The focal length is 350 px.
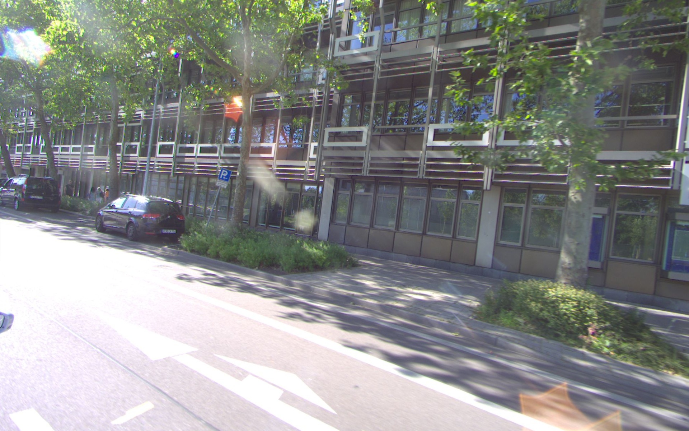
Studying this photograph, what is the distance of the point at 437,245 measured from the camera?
14.4 meters

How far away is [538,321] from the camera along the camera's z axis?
668 centimetres

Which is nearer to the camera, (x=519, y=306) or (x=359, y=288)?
(x=519, y=306)

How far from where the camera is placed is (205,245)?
442 inches

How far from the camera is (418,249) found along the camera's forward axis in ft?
48.6

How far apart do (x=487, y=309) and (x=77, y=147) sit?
41.2 m

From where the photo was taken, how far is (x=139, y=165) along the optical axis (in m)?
29.0

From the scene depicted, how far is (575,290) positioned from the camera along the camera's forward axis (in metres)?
6.51

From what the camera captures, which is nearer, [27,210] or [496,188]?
[496,188]

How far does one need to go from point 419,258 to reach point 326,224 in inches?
193

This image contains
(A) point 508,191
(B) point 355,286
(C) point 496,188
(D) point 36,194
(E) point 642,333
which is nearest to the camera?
(E) point 642,333

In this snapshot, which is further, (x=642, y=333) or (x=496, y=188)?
(x=496, y=188)

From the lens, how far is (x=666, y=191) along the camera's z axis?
35.6ft

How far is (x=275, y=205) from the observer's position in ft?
120

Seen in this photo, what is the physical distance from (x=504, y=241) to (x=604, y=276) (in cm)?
318

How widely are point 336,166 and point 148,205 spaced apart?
8102mm

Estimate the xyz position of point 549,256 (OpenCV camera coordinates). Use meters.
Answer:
(7.11, 1.07, 12.35)

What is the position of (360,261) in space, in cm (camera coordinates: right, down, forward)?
(55, 129, 1297)

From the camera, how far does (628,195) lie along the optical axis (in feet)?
38.5

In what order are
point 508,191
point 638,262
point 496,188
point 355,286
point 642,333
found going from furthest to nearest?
1. point 508,191
2. point 496,188
3. point 638,262
4. point 355,286
5. point 642,333

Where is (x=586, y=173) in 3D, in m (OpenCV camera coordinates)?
(4.69, -0.96, 6.91)

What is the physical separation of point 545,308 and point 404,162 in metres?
8.66

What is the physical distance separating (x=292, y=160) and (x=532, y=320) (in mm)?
17496
